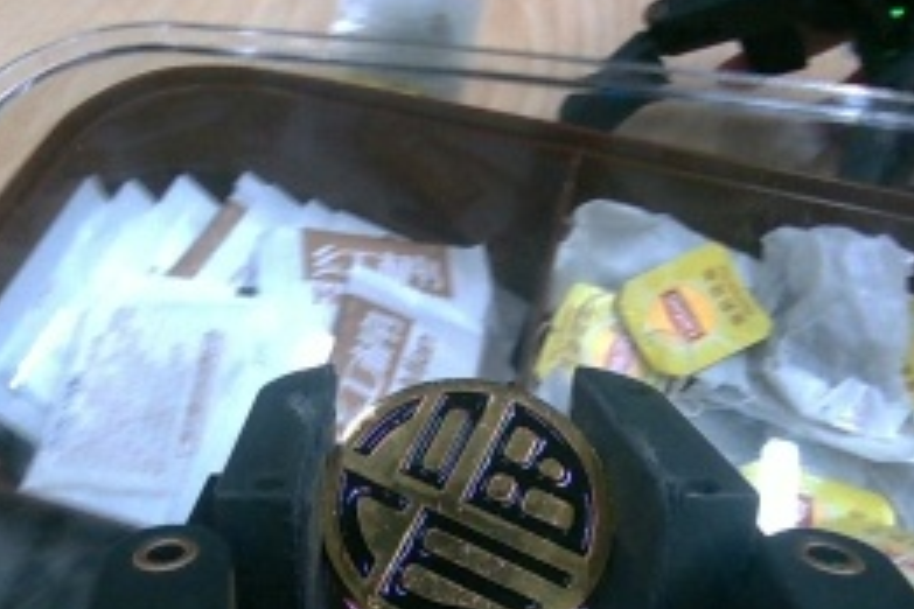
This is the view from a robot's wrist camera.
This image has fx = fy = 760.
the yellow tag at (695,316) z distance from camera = 7.3 in
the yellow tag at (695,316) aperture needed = 1.2 in
